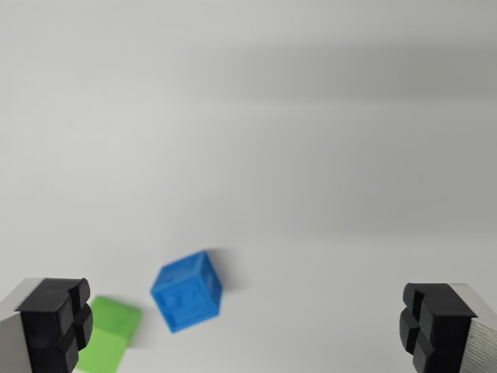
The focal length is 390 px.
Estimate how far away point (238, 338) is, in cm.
47.0
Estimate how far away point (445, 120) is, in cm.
41.0
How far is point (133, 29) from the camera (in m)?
0.383
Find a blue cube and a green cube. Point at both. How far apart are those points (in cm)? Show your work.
Blue cube: pixel (187, 289), depth ≈ 39.6 cm
Green cube: pixel (116, 318), depth ≈ 43.2 cm
Offset in the image plane ≈ 9.2 cm
Depth offset = 43.2 - 39.6 = 3.6 cm
Total distance = √(offset in the image plane² + depth offset²) = √(9.2² + 3.6²) = 9.9 cm
